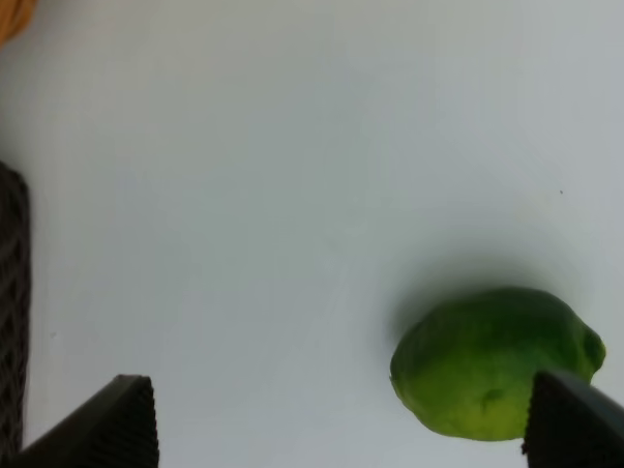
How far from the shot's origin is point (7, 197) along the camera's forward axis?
28.6 centimetres

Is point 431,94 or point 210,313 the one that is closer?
point 431,94

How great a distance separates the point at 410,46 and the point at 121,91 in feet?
0.438

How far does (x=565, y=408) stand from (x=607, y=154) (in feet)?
0.662

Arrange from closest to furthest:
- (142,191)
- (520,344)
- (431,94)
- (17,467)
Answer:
1. (17,467)
2. (520,344)
3. (431,94)
4. (142,191)

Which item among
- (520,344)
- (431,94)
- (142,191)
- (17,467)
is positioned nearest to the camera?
(17,467)

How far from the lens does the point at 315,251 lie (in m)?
0.306

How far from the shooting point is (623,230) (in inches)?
11.20

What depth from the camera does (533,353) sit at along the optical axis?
0.248 m

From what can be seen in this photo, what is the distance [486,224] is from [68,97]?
205mm

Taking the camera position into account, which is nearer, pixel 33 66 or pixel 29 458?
pixel 29 458

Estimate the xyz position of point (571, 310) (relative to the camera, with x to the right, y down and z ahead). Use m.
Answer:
(0.112, 0.033, 0.272)

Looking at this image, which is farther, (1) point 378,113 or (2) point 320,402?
(2) point 320,402

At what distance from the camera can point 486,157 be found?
283 mm

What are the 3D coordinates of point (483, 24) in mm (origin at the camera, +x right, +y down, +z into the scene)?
(72, -87, 264)

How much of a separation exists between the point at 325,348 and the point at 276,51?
0.483 ft

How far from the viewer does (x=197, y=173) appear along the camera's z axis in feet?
0.991

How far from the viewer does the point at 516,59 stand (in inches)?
10.52

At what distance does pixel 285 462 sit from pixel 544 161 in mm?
209

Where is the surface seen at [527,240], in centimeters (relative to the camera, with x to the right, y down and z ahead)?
(10.0, 0.3, 29.1)

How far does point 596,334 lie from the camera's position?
27.0 cm

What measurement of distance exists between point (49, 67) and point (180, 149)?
0.071 meters

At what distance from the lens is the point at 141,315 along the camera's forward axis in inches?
13.05
